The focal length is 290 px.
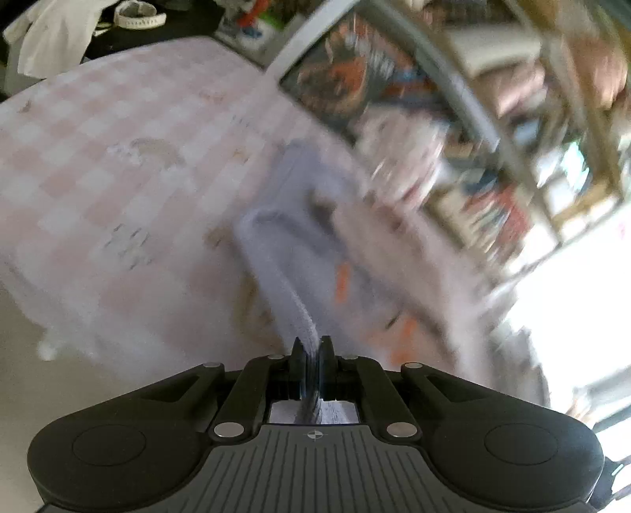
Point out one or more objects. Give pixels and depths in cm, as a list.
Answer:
- table [118, 190]: 20.0 cm

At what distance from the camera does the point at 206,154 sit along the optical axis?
291 mm

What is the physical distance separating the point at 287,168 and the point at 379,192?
0.853 ft

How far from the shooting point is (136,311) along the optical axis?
17.2cm

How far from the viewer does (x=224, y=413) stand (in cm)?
6.4

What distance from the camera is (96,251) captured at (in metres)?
0.167

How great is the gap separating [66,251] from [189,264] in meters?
0.101

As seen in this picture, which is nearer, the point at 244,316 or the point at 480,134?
the point at 244,316

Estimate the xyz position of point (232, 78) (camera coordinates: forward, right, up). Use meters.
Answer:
(0.421, -0.148, 0.340)

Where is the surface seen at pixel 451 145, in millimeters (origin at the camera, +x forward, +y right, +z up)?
(674, 360, 337)

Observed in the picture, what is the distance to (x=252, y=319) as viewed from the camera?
0.236m

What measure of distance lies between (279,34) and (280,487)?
0.752 meters

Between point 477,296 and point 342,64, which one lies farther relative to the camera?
point 477,296

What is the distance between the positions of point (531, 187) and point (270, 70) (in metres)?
0.768

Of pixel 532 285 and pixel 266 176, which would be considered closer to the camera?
pixel 266 176

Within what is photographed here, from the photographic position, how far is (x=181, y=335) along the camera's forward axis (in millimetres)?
188

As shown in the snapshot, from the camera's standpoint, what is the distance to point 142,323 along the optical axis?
0.563ft

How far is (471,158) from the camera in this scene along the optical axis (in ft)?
2.254
